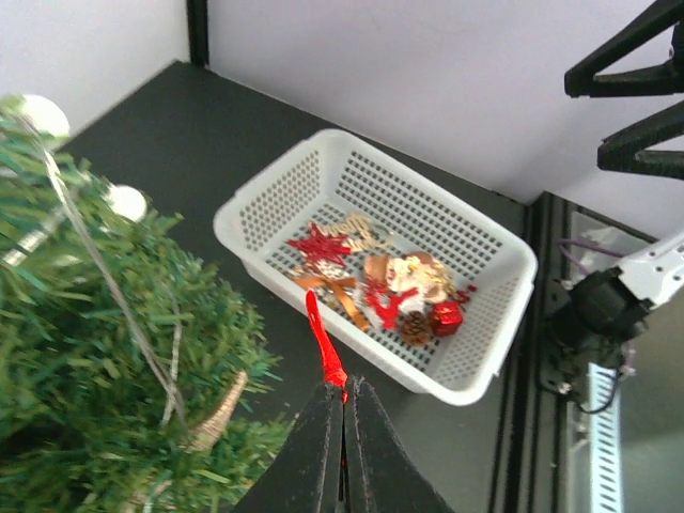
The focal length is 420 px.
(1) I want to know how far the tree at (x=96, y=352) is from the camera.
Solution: 14.9 centimeters
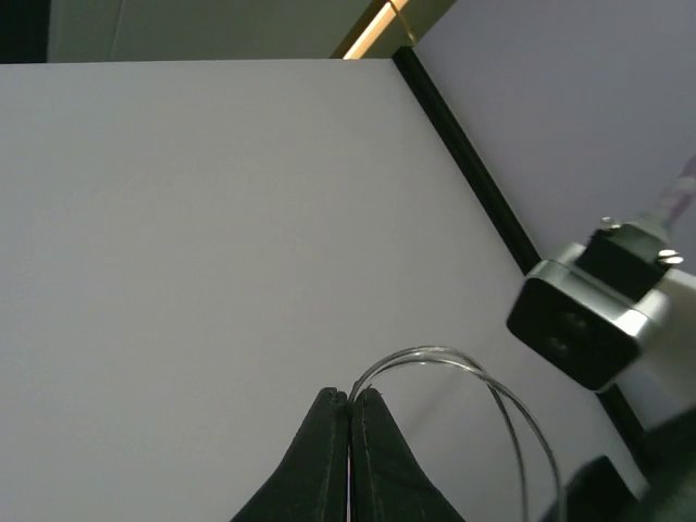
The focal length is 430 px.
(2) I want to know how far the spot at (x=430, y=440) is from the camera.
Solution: 47.6 centimeters
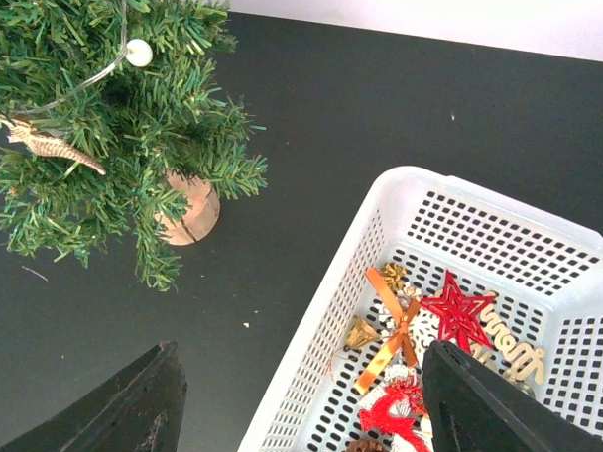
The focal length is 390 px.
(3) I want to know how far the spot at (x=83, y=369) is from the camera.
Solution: 42.3 centimeters
